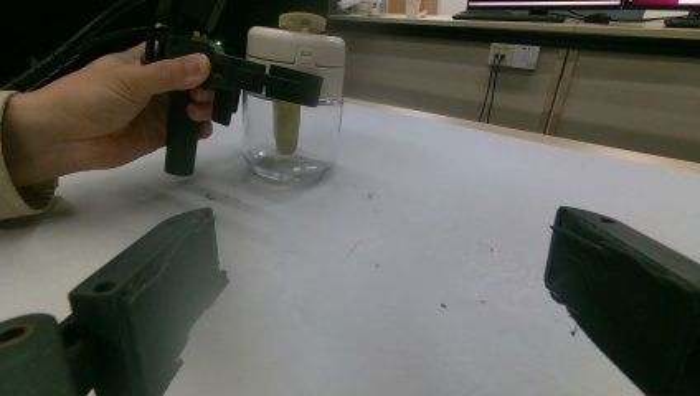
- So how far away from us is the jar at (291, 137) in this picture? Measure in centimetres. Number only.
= 29.1
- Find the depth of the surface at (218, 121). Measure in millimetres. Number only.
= 272
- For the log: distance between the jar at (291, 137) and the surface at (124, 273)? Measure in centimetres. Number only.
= 23.8
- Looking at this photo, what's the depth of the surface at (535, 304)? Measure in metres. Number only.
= 0.192
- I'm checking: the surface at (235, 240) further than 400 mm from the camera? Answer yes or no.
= No.
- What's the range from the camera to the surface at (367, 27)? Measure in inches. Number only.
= 62.7
